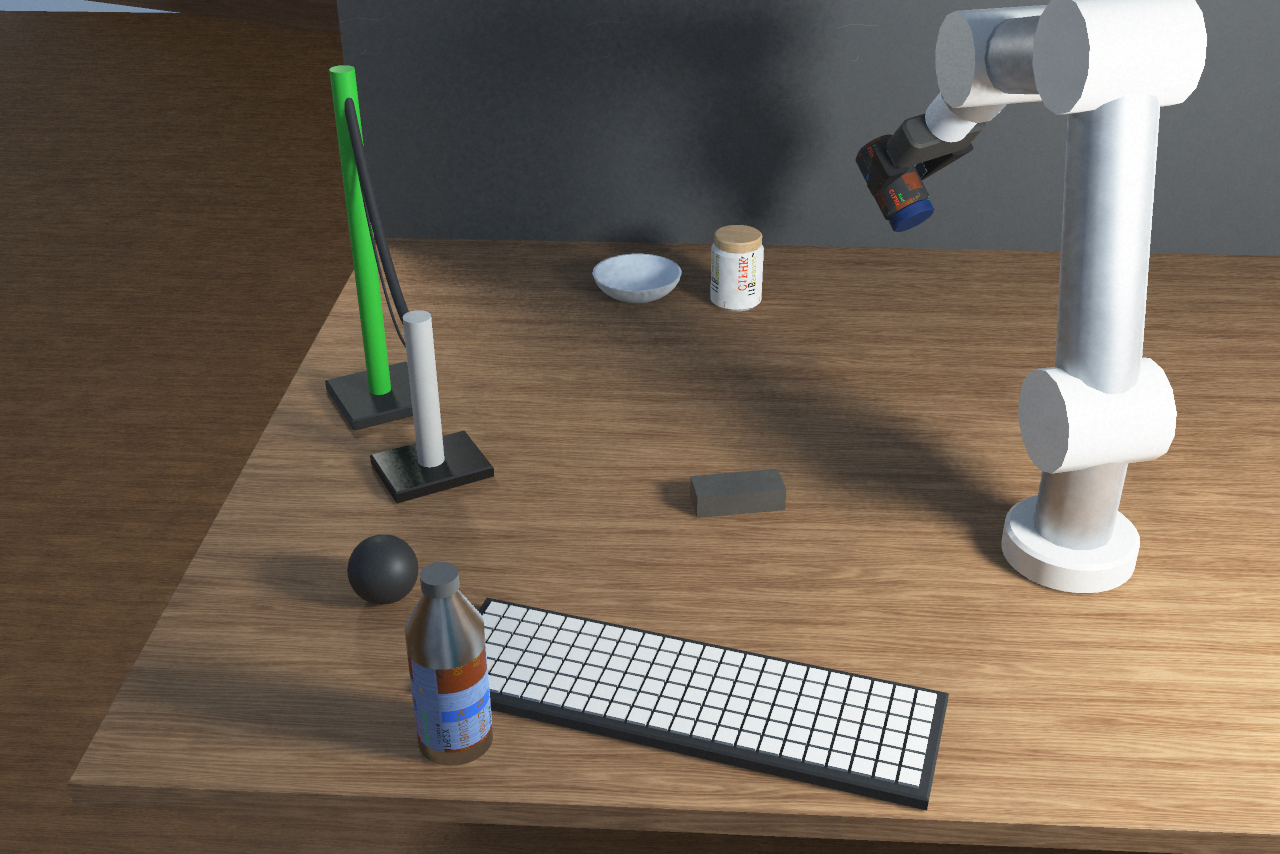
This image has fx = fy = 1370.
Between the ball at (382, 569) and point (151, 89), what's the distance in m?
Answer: approx. 4.17 m
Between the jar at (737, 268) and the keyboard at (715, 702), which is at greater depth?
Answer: the jar
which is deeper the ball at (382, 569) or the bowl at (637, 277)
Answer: the bowl
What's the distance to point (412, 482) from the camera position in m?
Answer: approx. 1.46 m
